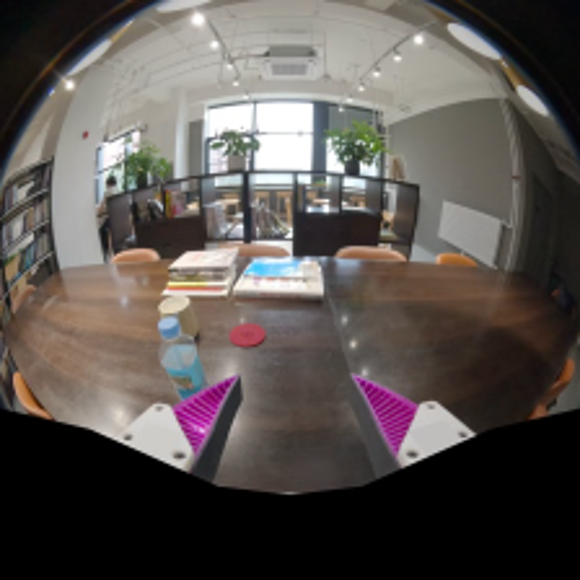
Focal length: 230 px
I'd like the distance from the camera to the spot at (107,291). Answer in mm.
approx. 723 mm

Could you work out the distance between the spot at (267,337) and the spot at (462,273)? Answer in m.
approx. 1.081 m

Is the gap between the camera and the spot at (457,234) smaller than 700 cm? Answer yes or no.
yes

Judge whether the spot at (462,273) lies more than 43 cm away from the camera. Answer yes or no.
yes

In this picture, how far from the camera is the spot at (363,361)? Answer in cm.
approx. 46.0 cm

